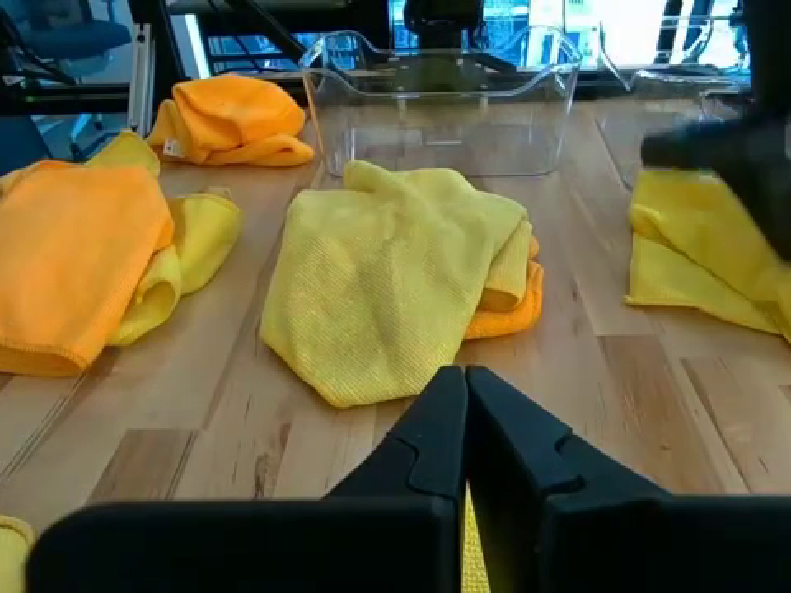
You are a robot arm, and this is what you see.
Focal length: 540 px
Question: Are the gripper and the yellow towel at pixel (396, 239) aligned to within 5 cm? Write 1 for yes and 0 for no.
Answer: 1

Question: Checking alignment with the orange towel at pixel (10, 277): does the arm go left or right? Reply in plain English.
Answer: To center on the orange towel at pixel (10, 277), the arm must translate left.

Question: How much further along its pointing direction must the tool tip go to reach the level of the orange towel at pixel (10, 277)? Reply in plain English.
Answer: Along the tool axis, the orange towel at pixel (10, 277) sits beyond the tool tip by 8.4 in.

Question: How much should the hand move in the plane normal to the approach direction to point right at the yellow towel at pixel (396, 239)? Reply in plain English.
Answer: To line the gripper up with the yellow towel at pixel (396, 239) in its own frame, it should move 1.0 in left and 1.1 in down.

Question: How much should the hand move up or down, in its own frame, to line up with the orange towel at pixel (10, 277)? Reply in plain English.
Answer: The up/down offset of the orange towel at pixel (10, 277) from the tool axis, in the gripper's own frame, is 1.8 in down.

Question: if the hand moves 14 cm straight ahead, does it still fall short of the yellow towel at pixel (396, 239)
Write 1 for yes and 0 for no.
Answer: 1

